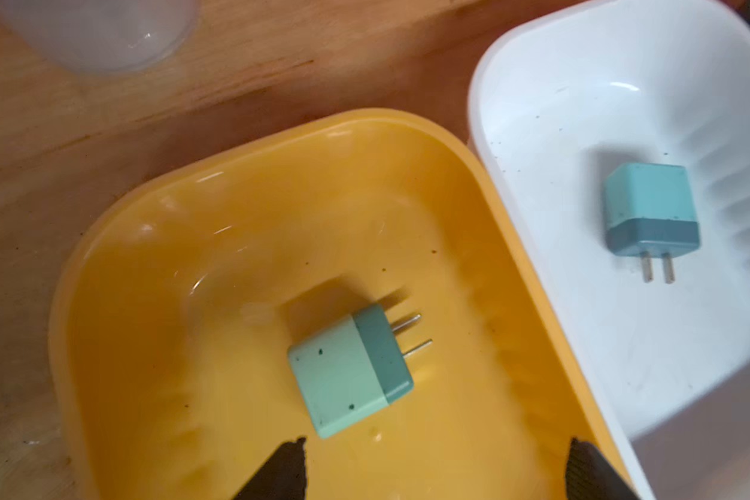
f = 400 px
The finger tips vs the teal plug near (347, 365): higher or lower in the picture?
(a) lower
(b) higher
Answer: a
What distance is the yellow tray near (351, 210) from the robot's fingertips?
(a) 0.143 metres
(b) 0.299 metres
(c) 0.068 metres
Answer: a
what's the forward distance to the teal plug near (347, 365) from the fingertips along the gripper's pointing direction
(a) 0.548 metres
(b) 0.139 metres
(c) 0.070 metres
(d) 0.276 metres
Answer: c
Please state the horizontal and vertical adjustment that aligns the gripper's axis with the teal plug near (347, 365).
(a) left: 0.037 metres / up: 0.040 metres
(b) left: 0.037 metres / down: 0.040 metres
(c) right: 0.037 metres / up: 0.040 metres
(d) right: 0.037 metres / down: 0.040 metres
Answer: b
